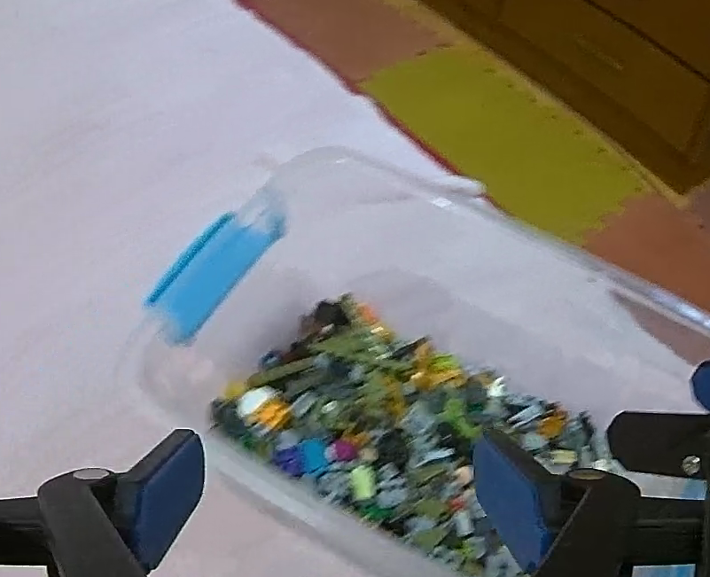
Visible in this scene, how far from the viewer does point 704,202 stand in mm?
1149

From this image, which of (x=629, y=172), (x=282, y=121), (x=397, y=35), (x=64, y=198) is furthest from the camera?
(x=397, y=35)

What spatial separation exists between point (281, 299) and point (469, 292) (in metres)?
0.128

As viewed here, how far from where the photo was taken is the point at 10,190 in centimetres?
53.0

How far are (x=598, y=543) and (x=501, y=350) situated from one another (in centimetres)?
35.4

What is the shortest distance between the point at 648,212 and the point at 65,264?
1014mm

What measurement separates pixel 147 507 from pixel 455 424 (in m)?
0.279

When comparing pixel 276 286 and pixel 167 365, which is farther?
pixel 276 286

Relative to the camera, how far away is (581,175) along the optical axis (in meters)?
1.184

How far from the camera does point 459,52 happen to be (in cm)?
139.5

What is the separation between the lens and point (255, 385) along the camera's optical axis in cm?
38.6

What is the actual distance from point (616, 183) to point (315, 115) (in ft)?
2.580

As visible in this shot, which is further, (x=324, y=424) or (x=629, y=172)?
(x=629, y=172)

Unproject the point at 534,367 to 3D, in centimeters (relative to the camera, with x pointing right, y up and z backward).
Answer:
(11.7, -5.1, -42.0)

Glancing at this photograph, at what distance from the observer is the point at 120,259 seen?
0.481 metres

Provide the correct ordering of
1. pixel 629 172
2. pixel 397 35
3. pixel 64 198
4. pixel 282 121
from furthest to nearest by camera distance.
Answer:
pixel 397 35 → pixel 629 172 → pixel 282 121 → pixel 64 198

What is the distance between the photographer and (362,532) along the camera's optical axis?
0.838ft

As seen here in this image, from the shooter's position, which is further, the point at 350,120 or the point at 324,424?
the point at 350,120

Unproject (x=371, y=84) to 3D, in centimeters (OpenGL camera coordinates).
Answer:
(3.5, 41.8, -132.3)

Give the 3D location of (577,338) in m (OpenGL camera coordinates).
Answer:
(0.142, -0.032, -0.406)

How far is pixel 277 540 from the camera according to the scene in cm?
36.0

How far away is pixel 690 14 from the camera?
91.9 cm

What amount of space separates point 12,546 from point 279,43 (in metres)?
0.655
